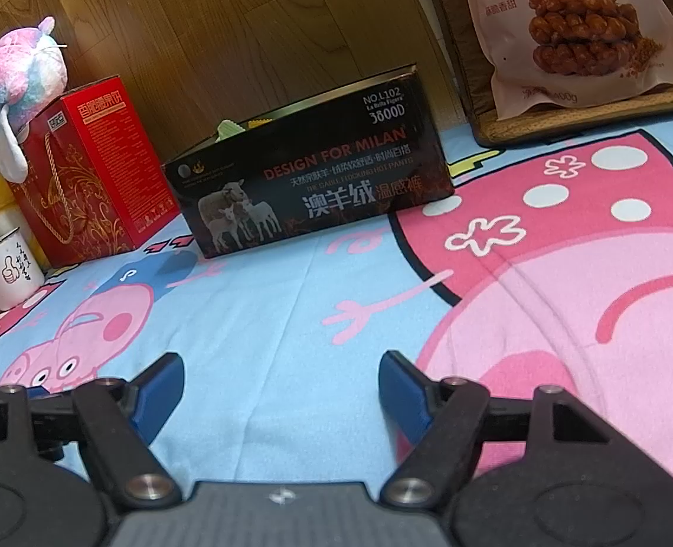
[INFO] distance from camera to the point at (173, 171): 308 millimeters
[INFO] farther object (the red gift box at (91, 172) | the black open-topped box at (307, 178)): the red gift box
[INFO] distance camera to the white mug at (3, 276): 437 millimeters
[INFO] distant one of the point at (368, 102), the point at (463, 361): the point at (368, 102)
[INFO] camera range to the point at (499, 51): 349 millimeters
